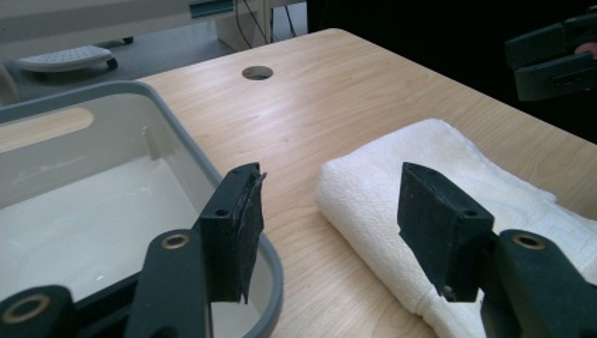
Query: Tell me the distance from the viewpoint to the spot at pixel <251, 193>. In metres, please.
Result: Estimated at 0.087 metres.
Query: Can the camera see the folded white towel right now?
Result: Yes.
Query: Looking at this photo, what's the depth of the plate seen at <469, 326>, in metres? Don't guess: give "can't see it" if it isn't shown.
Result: can't see it
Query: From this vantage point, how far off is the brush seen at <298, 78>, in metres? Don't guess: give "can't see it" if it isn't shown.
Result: can't see it
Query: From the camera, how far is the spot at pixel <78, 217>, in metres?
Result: I'd estimate 0.275 metres.
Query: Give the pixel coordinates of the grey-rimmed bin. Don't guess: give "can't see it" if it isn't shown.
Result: <176, 134>
